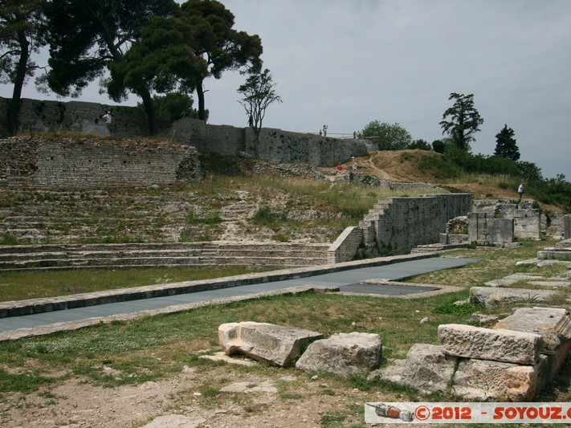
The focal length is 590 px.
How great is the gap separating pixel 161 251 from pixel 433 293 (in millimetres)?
10058

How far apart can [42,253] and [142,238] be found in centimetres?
353

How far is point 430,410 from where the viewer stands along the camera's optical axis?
14.4 ft

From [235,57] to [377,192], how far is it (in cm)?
1651

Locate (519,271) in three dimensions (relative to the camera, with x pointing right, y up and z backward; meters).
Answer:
(5.03, -1.23, -12.68)

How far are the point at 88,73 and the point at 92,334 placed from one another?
2685 cm

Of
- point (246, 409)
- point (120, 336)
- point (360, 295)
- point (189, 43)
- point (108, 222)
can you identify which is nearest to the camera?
point (246, 409)

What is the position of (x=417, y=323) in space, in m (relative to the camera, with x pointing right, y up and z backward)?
(1.71, -1.42, -7.67)

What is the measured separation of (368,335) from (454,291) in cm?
536

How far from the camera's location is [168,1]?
3202 cm

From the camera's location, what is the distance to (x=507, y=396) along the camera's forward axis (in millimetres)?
4404

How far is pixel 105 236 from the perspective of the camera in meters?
19.6

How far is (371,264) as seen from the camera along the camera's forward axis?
15479 mm

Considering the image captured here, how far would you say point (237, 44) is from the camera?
1499 inches

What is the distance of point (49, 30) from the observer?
2912cm

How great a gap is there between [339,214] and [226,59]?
1835 centimetres

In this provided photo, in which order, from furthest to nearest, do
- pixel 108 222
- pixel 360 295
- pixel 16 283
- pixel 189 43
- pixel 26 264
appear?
pixel 189 43
pixel 108 222
pixel 26 264
pixel 16 283
pixel 360 295

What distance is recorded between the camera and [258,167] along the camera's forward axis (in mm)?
31885

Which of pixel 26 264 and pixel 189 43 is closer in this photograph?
pixel 26 264

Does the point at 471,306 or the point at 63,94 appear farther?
the point at 63,94

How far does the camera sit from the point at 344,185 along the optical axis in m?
27.9

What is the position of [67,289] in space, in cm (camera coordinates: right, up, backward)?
(-463, -160, -1255)

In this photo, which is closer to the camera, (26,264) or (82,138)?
(26,264)
